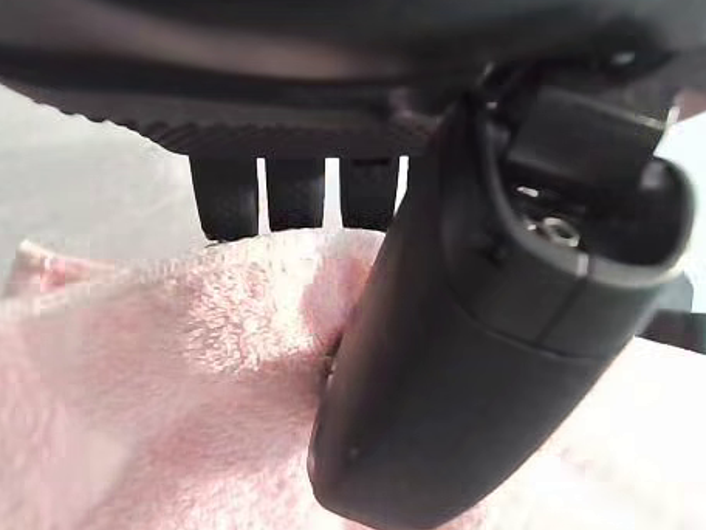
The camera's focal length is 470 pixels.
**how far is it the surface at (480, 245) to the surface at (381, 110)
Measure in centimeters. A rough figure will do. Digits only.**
2

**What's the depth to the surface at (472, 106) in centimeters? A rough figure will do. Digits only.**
6

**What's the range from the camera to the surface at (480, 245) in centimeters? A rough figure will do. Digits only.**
5

